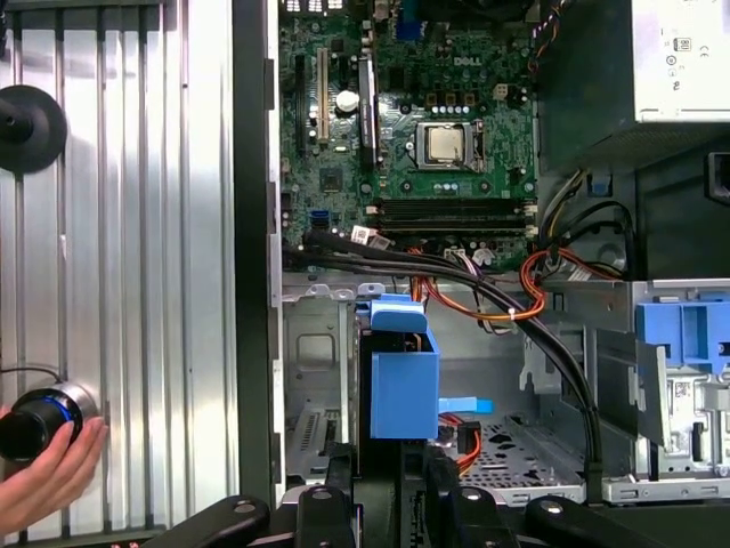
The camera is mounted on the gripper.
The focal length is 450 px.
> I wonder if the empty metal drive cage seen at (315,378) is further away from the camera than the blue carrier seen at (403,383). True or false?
True.
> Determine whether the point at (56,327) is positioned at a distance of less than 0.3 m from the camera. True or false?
False.
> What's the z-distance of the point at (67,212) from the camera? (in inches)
Estimated at 17.0 in.
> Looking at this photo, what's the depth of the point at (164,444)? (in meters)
Its depth is about 0.436 m.
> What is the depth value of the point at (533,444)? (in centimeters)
Its depth is about 37.1 cm.
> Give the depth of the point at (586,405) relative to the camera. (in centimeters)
It's about 31.3 cm away.
